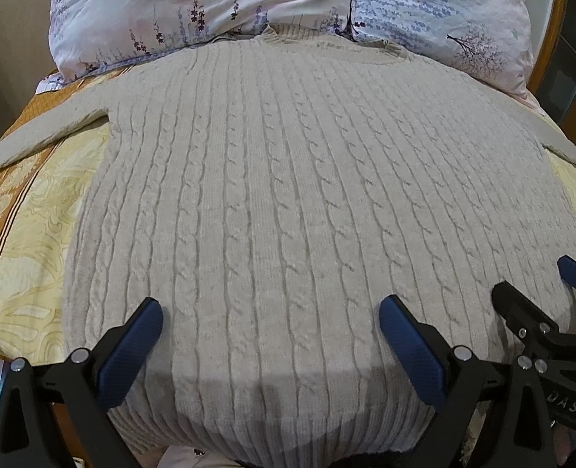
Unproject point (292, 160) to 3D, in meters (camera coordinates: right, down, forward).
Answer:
(0.003, -0.046, 0.158)

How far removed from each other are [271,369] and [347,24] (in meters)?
0.46

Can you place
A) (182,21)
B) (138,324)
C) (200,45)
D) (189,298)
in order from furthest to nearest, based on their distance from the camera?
(200,45), (182,21), (189,298), (138,324)

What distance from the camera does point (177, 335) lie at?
9.7cm

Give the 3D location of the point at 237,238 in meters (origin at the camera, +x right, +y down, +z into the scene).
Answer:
(-0.024, 0.002, 0.125)

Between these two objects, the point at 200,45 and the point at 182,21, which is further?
the point at 200,45

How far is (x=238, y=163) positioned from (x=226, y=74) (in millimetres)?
147

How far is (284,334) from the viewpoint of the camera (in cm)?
10.2

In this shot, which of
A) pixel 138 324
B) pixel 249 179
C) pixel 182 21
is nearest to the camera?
pixel 138 324

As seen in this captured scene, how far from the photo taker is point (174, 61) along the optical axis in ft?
0.83

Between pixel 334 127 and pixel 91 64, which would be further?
pixel 91 64

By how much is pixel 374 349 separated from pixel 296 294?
0.04 metres

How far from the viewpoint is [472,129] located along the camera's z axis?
0.21 metres

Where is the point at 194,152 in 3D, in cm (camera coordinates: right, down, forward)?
(-6.1, -5.3, 15.7)

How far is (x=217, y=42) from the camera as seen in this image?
11.42 inches

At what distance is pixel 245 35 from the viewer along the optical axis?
1.011ft

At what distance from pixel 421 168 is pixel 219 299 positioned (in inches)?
6.11

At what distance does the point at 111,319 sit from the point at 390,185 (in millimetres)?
169

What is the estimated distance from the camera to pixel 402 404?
0.09 meters

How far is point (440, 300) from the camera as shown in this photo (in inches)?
4.42

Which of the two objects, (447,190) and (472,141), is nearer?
(447,190)

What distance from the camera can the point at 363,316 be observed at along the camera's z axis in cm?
10.8

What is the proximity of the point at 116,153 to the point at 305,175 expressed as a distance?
138 millimetres
